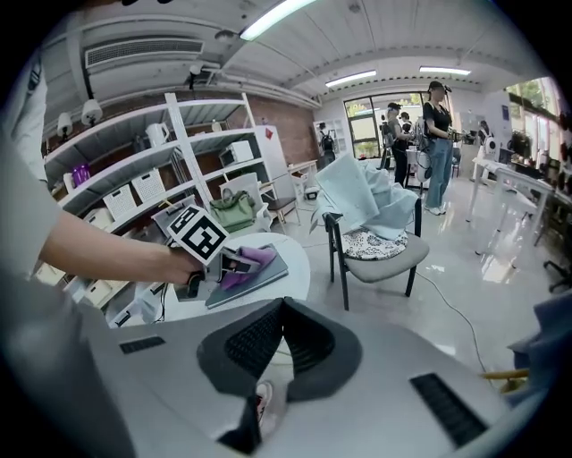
> Out of point (214, 189) and point (363, 188), which one is the farther away?
A) point (214, 189)
B) point (363, 188)
A
> What's the depth to point (402, 295)?
A) 39 cm
B) 235 cm
C) 71 cm
D) 129 cm
C
> Estimate how far from the lens point (243, 192) is.
A) 28 cm
B) 13 cm
C) 130 cm
D) 60 cm
C
> What distance is point (332, 173) from the camera at?
A) 39 cm
B) 21 cm
C) 70 cm
C
> how about point (189, 279), is it farther than 9 cm from the camera
A) No
B) Yes
B
> What's the camera's distance to point (280, 117)?
A) 42 cm
B) 147 cm
C) 79 cm
D) 276 cm
D
> Give me the direct distance from point (280, 117) to point (214, 189).
A) 418 cm
B) 162 cm
C) 260 cm
D) 673 cm
C
